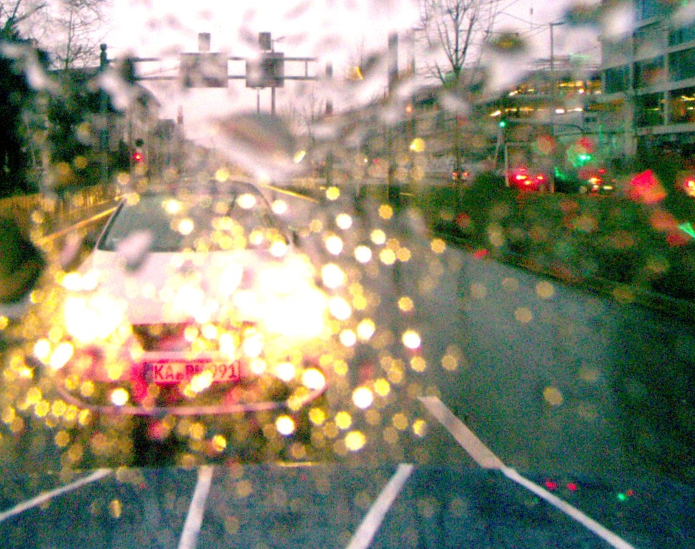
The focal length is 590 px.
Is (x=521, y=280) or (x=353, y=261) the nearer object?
(x=521, y=280)

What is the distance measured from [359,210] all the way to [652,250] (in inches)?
373

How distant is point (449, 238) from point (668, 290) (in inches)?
183

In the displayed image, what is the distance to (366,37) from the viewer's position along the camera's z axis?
2336 centimetres

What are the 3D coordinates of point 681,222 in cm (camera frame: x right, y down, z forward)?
(773, -144, 1643)

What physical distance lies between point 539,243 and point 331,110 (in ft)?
60.1

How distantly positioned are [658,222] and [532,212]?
332 cm

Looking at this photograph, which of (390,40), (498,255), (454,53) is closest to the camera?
(498,255)

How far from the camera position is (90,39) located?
88.9ft

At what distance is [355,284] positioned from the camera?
8.45 meters

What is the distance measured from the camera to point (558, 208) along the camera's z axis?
21.2 metres

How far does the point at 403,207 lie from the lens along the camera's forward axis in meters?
21.1

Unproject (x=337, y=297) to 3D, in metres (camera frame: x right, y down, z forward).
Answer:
(-0.21, 0.26, 7.61)

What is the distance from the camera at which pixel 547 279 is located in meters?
8.72

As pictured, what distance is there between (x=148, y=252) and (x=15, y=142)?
17.2 metres

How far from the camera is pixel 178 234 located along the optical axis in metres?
6.18

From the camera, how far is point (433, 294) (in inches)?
310

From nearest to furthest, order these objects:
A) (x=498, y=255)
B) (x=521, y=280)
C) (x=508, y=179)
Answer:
(x=521, y=280), (x=498, y=255), (x=508, y=179)

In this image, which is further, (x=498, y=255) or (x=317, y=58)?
(x=317, y=58)

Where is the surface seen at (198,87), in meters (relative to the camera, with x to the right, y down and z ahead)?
(-7.29, -9.07, 26.98)

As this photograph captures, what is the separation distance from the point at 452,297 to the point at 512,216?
9.90m

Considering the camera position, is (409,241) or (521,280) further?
(409,241)

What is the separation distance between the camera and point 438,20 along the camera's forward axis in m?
14.0
